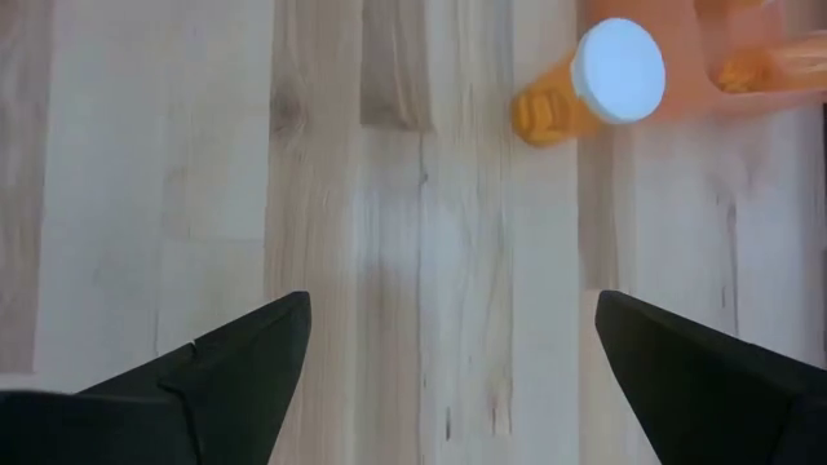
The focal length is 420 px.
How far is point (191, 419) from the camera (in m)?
0.060
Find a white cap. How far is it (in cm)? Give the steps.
Position in the image: (618, 69)
Endpoints: (587, 33), (653, 111)
Size in pixels = √((653 - 587)² + (111 - 33)²) = 102 px
Actual size ≈ 4.5 cm
Distance = focal length × actual size / size in pixels = 420 × 4.5 / 102 = 18.5 cm
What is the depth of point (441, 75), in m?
0.228
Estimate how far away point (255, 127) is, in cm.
19.8
